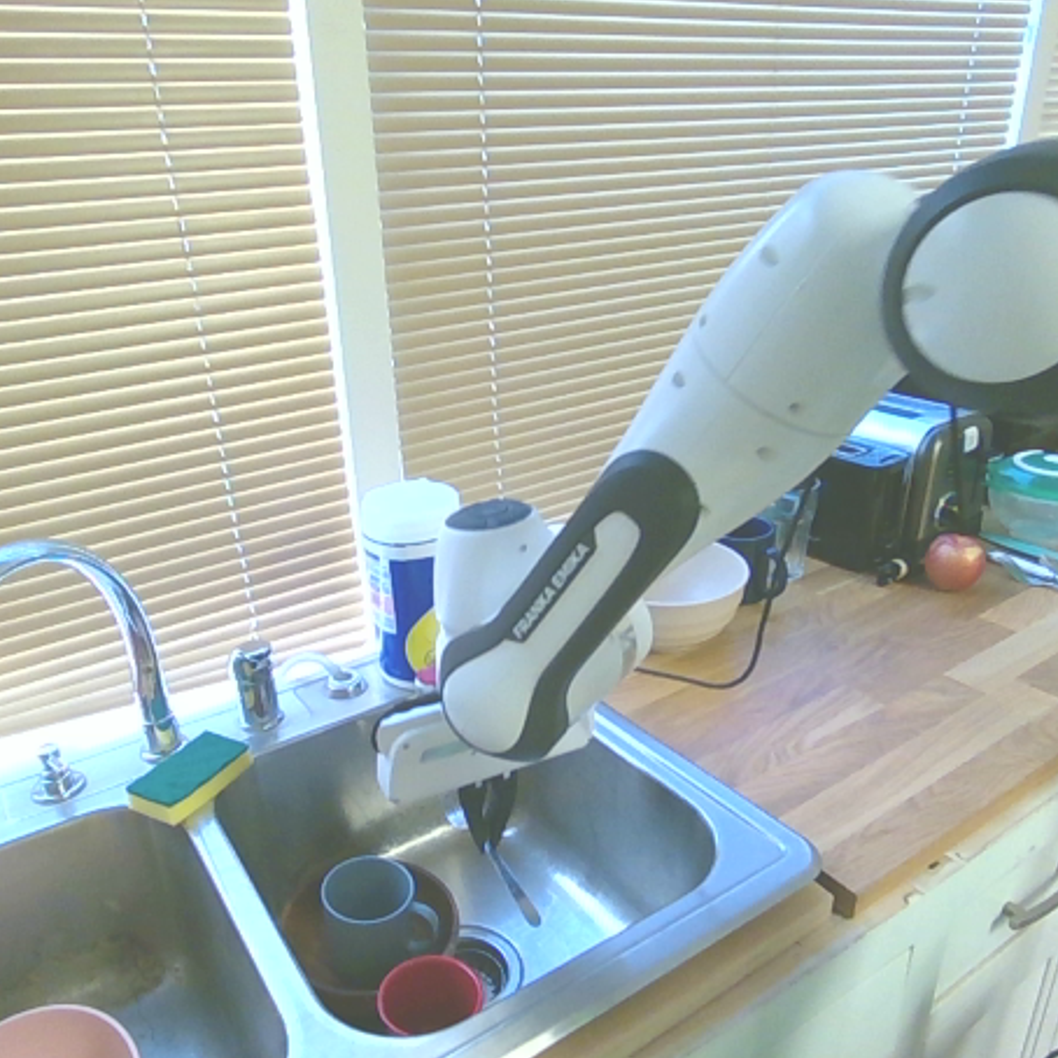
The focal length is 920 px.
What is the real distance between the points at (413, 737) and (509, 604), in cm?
22.5
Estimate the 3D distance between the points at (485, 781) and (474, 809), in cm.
3.0
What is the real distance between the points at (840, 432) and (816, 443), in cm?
1.5
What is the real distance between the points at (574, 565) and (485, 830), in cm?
39.7
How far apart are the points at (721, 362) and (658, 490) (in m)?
0.08
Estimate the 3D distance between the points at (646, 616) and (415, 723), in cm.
21.3
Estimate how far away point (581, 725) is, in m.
0.82
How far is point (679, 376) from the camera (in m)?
0.51
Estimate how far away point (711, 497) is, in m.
0.50
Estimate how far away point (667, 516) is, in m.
0.50
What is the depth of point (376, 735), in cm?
75.2
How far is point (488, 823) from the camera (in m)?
0.84
